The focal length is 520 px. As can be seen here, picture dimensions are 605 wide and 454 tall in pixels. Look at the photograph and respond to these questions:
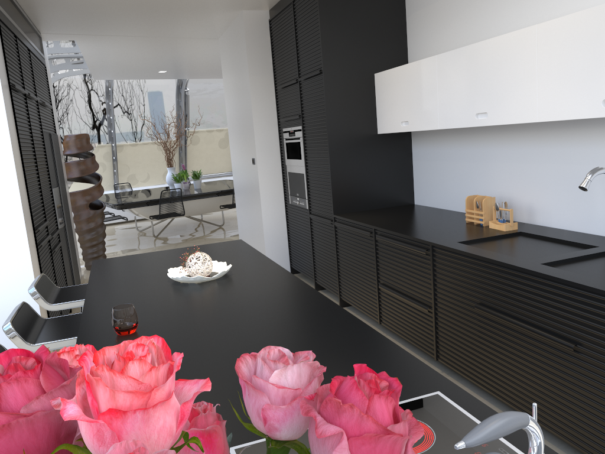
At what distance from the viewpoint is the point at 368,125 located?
4.59 meters

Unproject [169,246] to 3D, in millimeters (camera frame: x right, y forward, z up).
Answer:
(-2133, 8424, -309)

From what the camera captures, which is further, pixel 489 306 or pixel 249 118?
pixel 249 118

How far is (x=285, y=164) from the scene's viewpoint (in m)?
5.73

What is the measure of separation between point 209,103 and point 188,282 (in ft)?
33.9

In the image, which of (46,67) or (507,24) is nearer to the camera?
(507,24)

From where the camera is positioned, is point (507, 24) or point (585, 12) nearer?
point (585, 12)

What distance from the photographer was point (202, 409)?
15.1 inches

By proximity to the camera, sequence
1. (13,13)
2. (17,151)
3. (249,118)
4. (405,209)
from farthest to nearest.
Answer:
(249,118), (13,13), (405,209), (17,151)

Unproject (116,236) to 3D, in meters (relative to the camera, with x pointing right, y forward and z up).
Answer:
(-3.52, 9.89, -0.17)

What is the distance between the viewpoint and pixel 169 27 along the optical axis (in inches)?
236

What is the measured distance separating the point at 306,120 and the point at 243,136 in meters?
1.49

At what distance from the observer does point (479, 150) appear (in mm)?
3893

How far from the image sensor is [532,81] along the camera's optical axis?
9.45 feet

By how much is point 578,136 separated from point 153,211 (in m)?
7.16

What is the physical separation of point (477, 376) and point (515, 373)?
341mm

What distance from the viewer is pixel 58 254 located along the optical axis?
4.97 metres

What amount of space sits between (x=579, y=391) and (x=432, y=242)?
117cm

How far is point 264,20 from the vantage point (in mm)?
5573

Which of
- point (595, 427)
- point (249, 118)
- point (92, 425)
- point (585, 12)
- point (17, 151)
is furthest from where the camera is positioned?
point (249, 118)

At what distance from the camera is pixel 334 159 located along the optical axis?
4524mm

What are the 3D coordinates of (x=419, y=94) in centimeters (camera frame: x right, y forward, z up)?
(88, 393, 99)

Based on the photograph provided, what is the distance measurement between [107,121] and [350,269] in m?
8.64
